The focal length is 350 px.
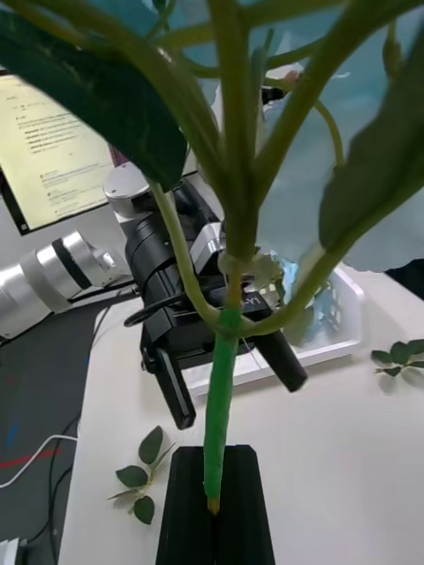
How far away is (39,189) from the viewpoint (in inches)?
61.50

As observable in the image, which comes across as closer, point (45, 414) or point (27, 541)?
point (27, 541)

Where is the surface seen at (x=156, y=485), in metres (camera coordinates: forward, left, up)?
(0.506, 0.075, -0.298)

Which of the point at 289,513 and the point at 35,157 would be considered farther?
the point at 35,157

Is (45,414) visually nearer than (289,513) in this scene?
No

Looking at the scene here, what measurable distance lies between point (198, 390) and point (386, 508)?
31.2 centimetres

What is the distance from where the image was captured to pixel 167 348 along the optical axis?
27.4 cm

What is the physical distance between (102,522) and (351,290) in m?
0.534

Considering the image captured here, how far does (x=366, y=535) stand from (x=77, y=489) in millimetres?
407

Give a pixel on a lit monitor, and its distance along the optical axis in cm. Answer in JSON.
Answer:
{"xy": [53, 151], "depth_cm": 155.4}

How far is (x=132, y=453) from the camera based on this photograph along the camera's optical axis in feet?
1.849

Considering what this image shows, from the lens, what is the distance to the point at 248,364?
2.175 ft

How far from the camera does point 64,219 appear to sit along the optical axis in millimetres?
1674

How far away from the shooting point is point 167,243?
0.325m

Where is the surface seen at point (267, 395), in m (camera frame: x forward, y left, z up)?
(0.605, -0.104, -0.195)

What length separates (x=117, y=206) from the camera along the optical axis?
36.9 centimetres

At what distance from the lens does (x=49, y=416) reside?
1.691 meters

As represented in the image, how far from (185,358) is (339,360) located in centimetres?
43.0
